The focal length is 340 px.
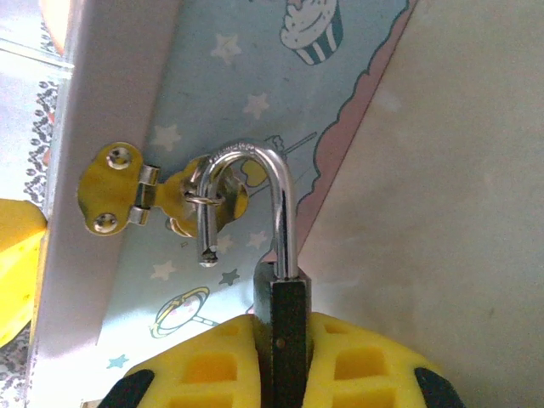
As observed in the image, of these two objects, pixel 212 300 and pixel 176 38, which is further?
pixel 212 300

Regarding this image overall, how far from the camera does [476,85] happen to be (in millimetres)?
76

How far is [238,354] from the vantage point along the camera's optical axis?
69mm

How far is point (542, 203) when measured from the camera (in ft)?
0.209

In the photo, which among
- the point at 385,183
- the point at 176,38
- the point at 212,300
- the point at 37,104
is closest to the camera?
the point at 176,38

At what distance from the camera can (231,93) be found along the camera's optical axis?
0.078 m

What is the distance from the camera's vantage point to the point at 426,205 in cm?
8.3

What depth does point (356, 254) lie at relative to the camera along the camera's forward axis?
0.099 metres

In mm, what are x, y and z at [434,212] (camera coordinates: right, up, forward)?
(39, -1, 81)

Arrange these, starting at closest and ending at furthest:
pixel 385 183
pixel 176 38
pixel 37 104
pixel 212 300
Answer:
pixel 176 38, pixel 385 183, pixel 212 300, pixel 37 104

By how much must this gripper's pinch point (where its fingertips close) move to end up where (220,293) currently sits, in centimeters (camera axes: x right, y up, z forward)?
(-1.8, 0.6, 2.0)

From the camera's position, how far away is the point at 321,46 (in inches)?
3.25

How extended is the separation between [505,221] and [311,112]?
0.053 m

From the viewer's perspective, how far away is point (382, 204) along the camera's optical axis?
0.093 meters

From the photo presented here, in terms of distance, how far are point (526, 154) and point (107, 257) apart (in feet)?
0.327

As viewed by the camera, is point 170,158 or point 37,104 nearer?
point 170,158

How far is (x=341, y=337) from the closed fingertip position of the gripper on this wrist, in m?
0.024

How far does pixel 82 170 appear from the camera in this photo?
0.072 meters

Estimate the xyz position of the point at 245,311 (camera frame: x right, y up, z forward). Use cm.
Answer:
(-1.0, -3.8, 12.3)

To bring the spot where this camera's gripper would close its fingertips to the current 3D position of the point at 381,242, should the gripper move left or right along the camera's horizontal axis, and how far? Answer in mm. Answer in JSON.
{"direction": "right", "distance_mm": 30}

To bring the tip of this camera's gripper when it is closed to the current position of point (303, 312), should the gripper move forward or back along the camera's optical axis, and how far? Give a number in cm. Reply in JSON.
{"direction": "back", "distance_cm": 2.1}

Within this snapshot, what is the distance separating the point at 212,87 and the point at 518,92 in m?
0.065

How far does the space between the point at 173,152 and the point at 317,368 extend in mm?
57

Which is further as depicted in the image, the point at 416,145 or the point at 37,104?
the point at 37,104

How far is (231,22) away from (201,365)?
2.90 inches

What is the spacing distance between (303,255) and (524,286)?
6.6 centimetres

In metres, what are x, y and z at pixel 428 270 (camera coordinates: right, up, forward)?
(0.038, -0.015, 0.080)
